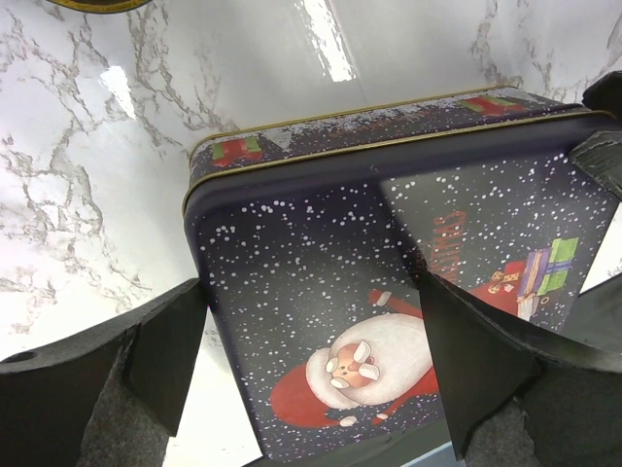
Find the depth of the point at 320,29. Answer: 6.1 in.
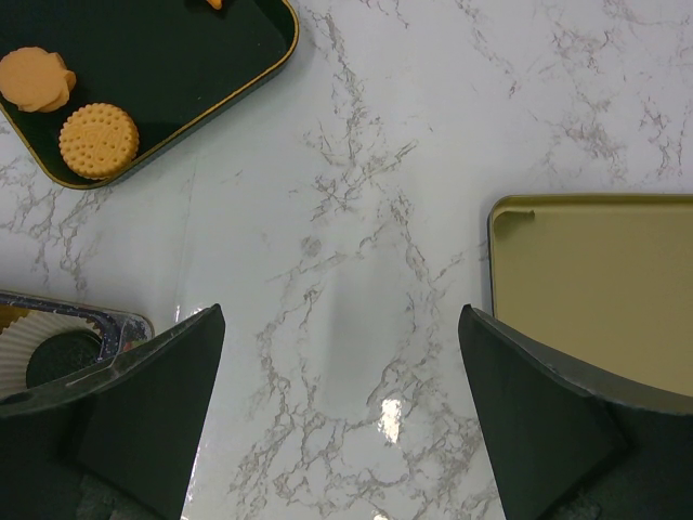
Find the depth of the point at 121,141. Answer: 10.2 in.
